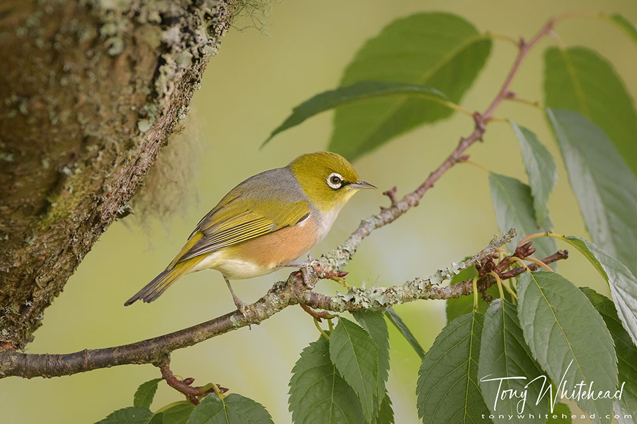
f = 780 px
> Determine the length of the bird at 263,223. Report lengths in cm.
9.9
